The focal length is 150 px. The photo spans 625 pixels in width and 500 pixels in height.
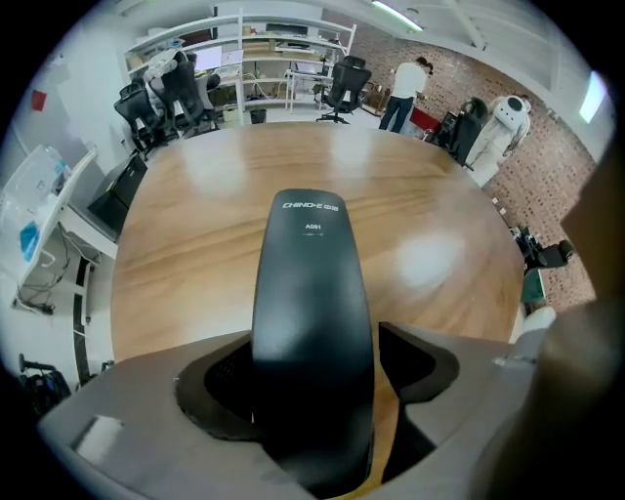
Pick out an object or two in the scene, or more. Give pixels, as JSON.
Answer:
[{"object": "telephone", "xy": [312, 321]}]

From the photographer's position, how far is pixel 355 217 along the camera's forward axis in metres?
0.151

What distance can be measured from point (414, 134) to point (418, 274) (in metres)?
3.489

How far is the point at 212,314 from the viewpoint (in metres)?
0.089

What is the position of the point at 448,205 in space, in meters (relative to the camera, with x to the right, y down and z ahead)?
(0.247, -0.084, 0.211)

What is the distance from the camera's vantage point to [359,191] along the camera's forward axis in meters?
0.171

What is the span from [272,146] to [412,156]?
31.6 centimetres

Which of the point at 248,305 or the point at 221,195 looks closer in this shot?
the point at 248,305

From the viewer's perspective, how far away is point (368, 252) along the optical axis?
0.438 feet

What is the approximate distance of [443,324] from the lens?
0.366 ft

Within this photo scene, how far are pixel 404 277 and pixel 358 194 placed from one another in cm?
10.8

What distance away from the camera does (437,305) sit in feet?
0.395

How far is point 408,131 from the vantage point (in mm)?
2112

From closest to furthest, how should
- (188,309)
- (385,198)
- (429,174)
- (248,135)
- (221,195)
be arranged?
(188,309) < (221,195) < (385,198) < (248,135) < (429,174)

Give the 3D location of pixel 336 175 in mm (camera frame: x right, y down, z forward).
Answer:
(27, -100, 179)

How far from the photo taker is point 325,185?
0.546 feet

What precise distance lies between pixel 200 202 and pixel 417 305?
0.241m

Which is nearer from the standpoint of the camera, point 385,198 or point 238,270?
point 238,270
